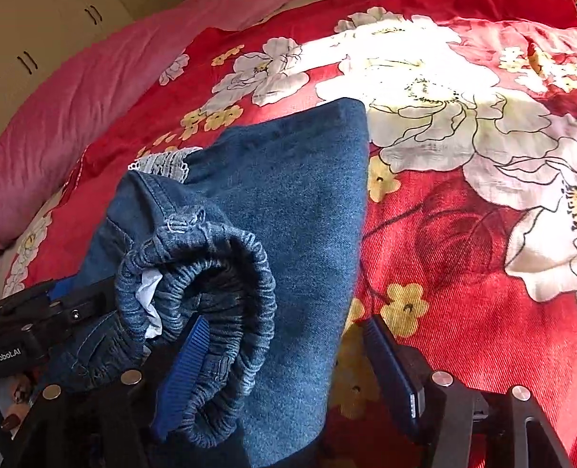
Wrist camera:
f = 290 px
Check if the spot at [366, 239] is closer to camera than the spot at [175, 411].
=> No
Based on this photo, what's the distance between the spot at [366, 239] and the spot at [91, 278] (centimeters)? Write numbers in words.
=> Seventeen centimetres
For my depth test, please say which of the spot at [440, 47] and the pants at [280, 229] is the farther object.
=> The spot at [440, 47]
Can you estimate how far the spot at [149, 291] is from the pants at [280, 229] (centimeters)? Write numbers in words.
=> Six centimetres
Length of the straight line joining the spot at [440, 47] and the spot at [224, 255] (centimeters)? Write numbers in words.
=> Twenty-eight centimetres
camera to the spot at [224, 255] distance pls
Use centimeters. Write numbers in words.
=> Ten centimetres
